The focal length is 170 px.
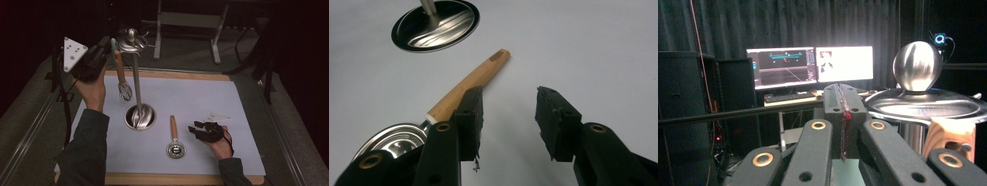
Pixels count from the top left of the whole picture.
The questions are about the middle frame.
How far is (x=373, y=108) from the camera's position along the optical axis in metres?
0.194

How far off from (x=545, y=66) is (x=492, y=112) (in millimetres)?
88

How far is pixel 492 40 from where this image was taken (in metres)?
0.242

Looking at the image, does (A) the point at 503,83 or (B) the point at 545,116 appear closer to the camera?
(B) the point at 545,116

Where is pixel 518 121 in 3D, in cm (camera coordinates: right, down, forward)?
(2.4, 2.8, 16.7)

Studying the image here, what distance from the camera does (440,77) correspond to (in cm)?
21.1

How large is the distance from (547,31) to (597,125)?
0.201 m

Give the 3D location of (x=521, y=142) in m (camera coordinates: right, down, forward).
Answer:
(0.026, 0.046, 0.155)

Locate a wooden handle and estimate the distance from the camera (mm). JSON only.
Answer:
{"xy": [472, 79], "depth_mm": 182}

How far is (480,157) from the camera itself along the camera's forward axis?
0.151 meters

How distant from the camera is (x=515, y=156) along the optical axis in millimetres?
148

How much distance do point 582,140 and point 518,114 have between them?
0.345ft

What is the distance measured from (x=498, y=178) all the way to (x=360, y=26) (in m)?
0.350

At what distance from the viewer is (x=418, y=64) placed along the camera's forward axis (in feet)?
0.751

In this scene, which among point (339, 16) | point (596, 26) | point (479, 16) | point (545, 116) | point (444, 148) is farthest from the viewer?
point (339, 16)

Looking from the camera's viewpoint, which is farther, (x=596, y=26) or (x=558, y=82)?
(x=596, y=26)

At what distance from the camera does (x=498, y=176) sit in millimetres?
140

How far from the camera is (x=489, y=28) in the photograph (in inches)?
10.22
